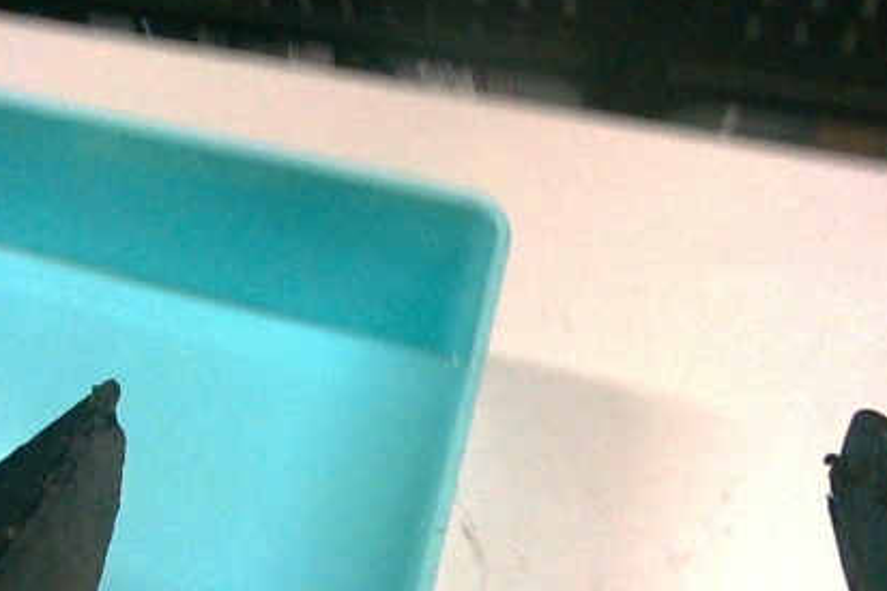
How far to the left or right of where the gripper is pointing is the blue box located at (248,450)? (in metres)
Answer:
Left: 0.068 m
After a 0.076 m push forward along its pointing axis, is the end effector still shy of the blue box located at (248,450)? Write 1 for yes and 0 for no.
Answer:
1
